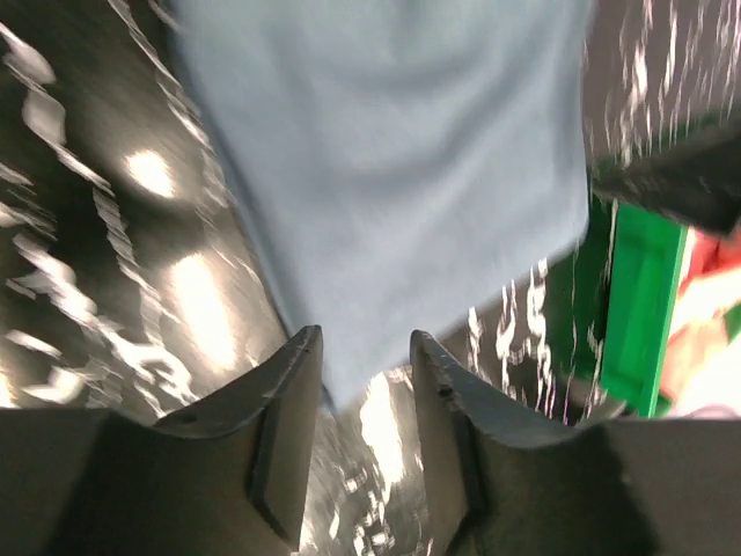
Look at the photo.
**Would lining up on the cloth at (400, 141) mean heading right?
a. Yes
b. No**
a.

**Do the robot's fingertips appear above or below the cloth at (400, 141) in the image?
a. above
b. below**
b.

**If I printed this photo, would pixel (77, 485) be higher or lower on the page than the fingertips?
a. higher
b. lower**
b.

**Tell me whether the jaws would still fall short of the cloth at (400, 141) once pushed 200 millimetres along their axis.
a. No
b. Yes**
a.

